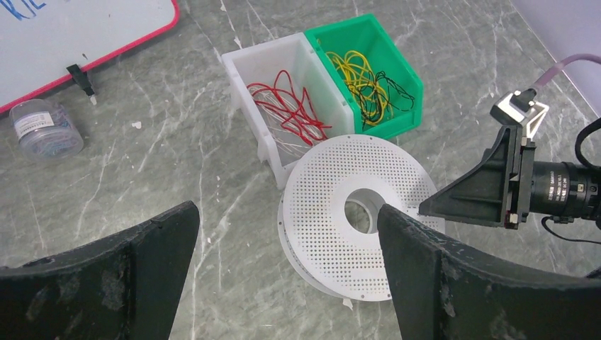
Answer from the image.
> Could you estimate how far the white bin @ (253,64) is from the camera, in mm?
427
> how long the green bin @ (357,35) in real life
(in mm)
187
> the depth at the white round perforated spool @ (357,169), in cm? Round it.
38
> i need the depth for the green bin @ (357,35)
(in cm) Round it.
48
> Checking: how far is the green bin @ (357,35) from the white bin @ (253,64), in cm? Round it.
17
